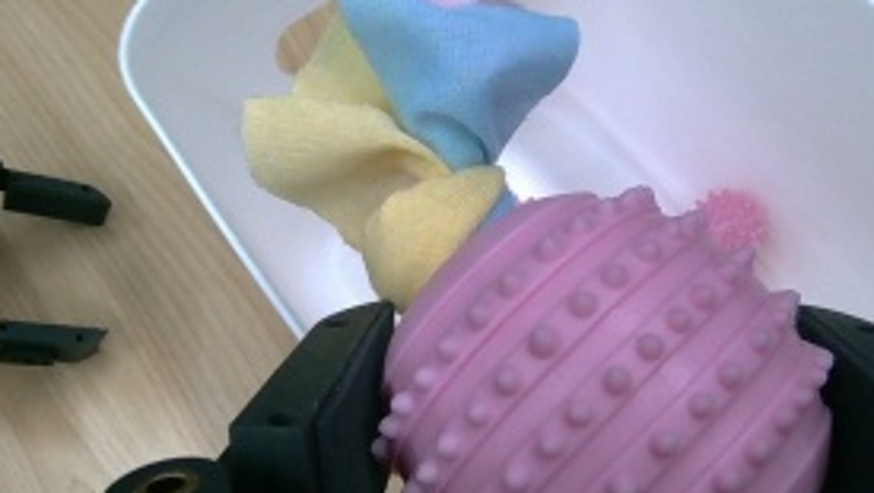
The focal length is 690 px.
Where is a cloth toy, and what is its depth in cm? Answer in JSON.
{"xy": [608, 421], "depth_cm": 7.4}
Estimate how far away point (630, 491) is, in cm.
7.2
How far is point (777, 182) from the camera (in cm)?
27.5
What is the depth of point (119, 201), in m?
0.34
